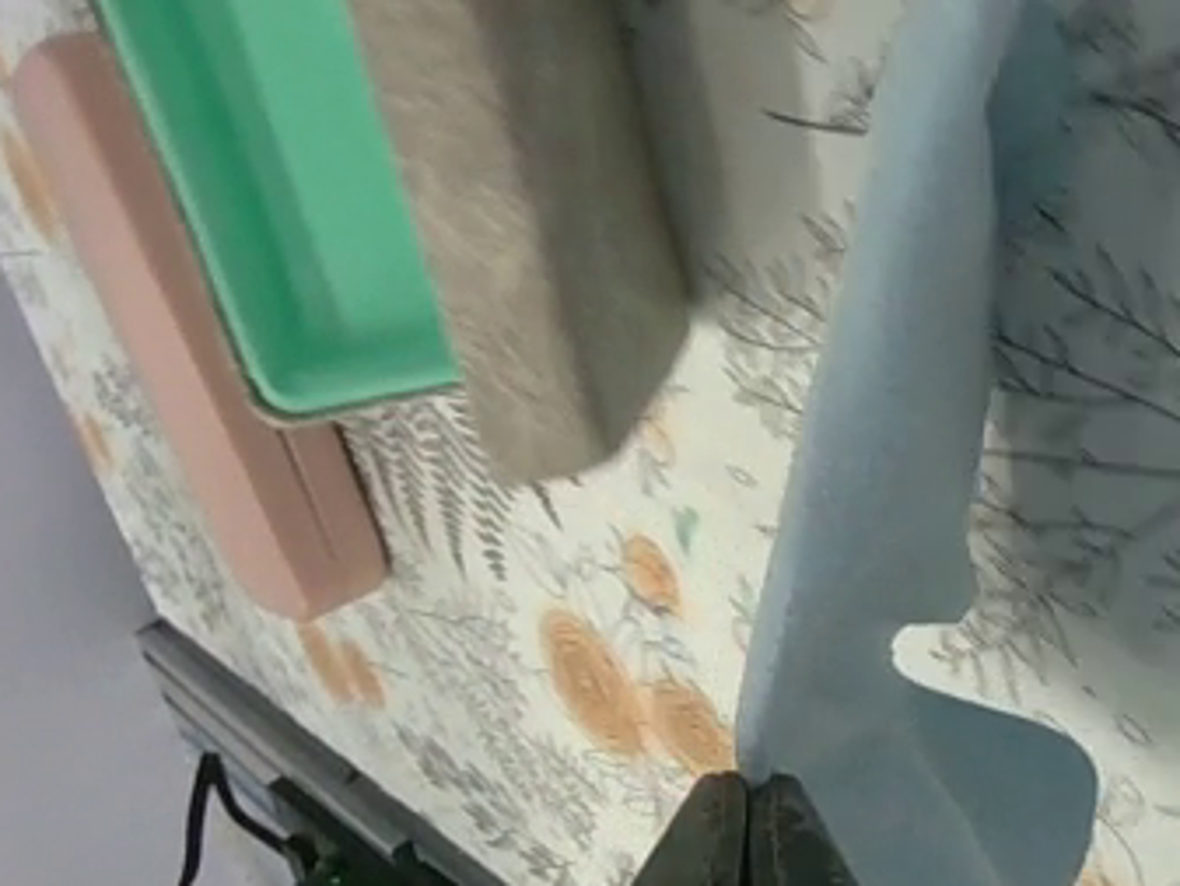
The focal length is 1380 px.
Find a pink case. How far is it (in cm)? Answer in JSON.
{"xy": [292, 520], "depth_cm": 37.9}
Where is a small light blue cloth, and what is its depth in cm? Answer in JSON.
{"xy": [961, 807], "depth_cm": 17.1}
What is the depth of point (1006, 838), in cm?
17.7
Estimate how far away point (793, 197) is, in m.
0.20
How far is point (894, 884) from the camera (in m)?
0.16
